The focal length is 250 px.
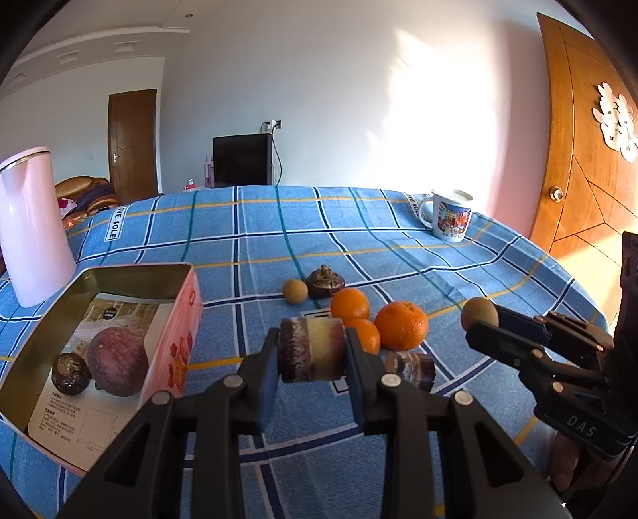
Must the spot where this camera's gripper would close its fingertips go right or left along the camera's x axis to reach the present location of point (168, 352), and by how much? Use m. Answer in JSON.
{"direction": "left", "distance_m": 0.092}

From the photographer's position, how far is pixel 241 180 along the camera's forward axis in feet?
5.732

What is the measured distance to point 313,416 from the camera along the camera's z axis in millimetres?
139

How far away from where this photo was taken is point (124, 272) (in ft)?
0.656

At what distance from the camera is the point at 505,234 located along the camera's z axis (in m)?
0.389

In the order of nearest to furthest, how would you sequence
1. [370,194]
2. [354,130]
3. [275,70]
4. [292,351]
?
1. [292,351]
2. [370,194]
3. [354,130]
4. [275,70]

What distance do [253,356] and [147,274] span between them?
184 millimetres

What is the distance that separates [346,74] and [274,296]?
1.449m

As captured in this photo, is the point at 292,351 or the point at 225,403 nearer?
the point at 225,403

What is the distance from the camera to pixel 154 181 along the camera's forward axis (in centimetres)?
342.4

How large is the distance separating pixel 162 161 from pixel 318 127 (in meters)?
3.334

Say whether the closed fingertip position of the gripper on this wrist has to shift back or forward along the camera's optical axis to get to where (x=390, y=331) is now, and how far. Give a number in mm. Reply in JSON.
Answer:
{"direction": "forward", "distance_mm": 55}

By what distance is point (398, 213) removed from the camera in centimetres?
48.4

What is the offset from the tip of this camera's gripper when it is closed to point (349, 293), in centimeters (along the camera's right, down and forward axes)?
(3.3, -1.7, 8.5)

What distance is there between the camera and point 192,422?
62 millimetres

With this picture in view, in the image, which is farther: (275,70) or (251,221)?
(275,70)

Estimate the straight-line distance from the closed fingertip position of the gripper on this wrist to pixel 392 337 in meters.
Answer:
0.086

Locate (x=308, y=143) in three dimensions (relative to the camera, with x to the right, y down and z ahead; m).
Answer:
(-0.027, -0.848, 1.439)

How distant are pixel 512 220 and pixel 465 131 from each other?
1.533ft

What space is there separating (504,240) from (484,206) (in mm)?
726

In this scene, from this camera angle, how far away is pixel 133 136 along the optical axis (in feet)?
8.995

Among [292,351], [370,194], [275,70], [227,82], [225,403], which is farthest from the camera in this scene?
[227,82]

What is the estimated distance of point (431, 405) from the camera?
6.6 centimetres

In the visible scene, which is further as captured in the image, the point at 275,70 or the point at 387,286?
the point at 275,70

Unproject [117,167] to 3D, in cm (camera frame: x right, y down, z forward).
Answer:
(-318.6, -172.5, 274.3)

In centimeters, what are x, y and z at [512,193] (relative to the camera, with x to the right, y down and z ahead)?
(91.9, -36.4, 79.4)

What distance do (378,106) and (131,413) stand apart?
1.446 m
